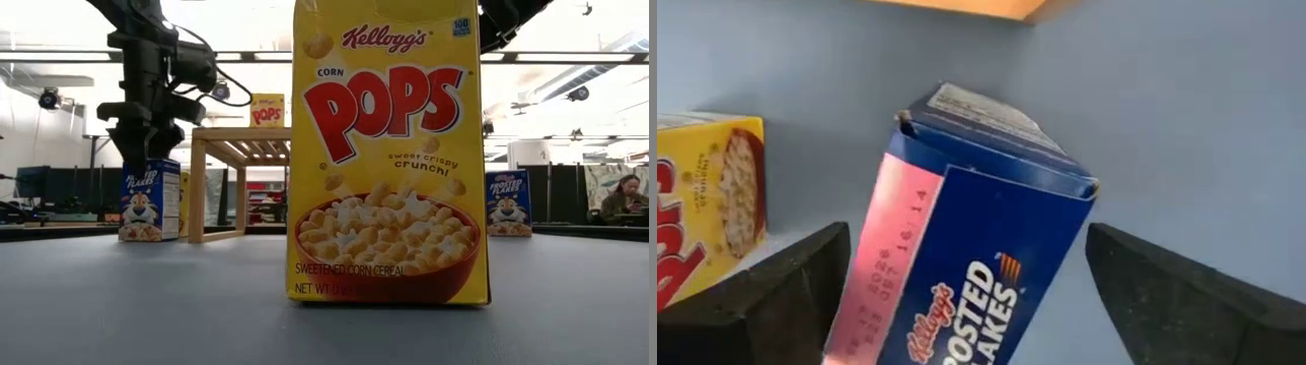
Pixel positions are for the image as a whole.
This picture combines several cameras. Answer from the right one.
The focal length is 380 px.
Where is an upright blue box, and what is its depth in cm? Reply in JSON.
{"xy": [967, 263], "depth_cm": 7.2}
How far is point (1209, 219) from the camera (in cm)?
18.7
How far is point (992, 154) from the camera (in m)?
0.069
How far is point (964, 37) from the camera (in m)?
0.176
